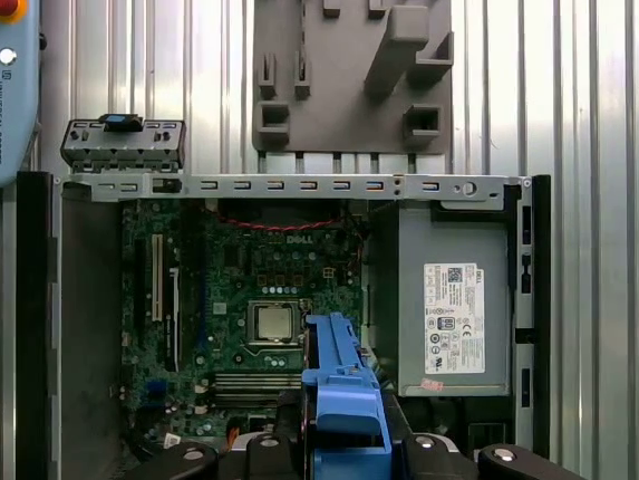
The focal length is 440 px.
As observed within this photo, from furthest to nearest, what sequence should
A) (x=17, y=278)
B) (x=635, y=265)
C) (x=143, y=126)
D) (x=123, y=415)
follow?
(x=635, y=265) → (x=123, y=415) → (x=143, y=126) → (x=17, y=278)

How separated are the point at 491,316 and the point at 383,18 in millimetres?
323

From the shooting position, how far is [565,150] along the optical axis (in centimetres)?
47.6

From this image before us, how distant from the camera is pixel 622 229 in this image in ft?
1.57

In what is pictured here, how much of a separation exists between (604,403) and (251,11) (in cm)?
56.8

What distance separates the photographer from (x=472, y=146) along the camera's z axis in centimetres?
47.2

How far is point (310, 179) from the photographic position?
293mm

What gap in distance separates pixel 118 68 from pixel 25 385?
0.33 meters

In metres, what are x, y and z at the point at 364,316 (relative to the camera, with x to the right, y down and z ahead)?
(0.046, 0.078, 0.455)

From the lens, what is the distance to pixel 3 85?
16.22 inches

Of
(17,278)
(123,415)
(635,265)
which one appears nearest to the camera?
(17,278)

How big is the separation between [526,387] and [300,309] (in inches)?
8.54

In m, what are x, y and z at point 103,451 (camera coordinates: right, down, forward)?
(-0.201, 0.197, 0.405)

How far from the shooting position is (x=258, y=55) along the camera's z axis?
454 mm

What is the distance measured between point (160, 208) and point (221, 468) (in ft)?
1.23

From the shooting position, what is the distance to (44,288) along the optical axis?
288 mm

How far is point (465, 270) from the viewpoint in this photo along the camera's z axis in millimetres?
312

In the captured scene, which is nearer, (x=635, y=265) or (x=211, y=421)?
(x=211, y=421)

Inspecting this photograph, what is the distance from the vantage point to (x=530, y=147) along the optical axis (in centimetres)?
47.4

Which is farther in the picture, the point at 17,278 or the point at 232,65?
the point at 232,65

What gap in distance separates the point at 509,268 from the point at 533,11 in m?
0.33

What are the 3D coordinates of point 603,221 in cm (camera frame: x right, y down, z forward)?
(30.8, -2.0, 47.8)

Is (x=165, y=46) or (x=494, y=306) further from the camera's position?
(x=165, y=46)
